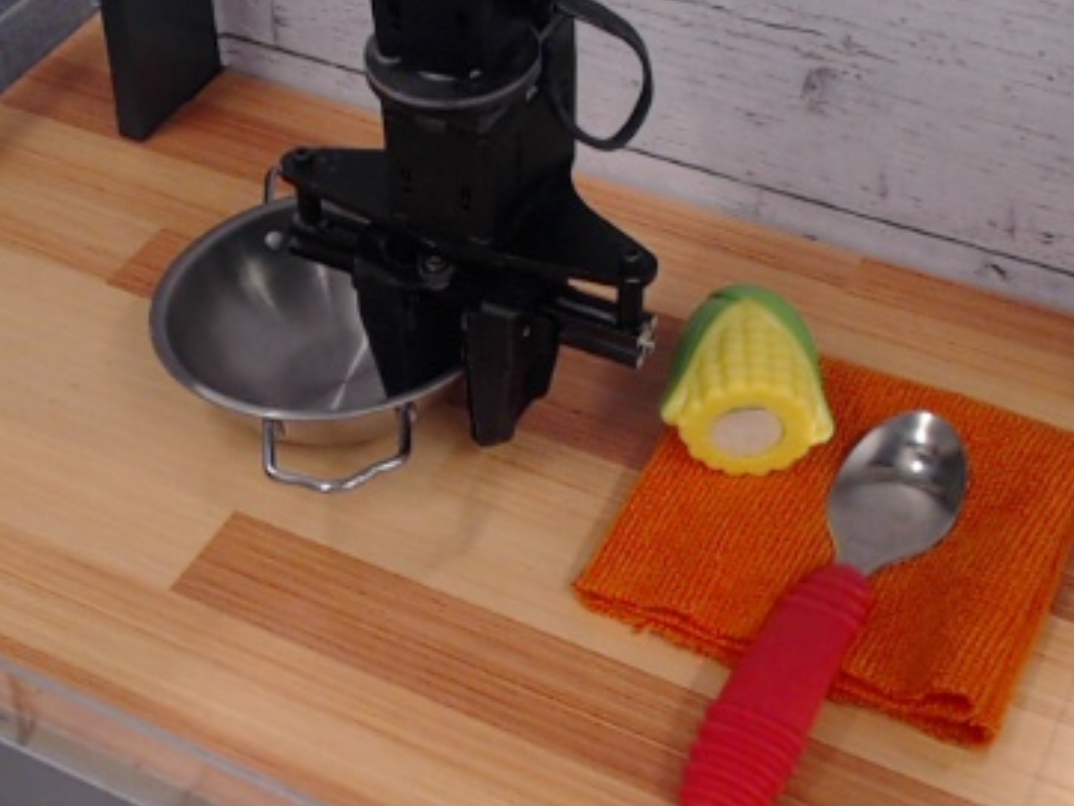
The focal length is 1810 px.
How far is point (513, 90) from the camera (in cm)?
40.2
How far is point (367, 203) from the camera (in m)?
0.45
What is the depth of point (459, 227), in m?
0.43
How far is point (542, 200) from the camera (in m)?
0.44
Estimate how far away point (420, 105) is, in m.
0.40
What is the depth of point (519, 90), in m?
0.40
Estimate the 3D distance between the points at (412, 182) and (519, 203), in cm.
2.8
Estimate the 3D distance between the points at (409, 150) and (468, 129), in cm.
2.0
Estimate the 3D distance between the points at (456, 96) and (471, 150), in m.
0.02
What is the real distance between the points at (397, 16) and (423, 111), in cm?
2.1
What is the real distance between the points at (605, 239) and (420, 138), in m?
0.05
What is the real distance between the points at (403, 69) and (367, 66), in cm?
0.8
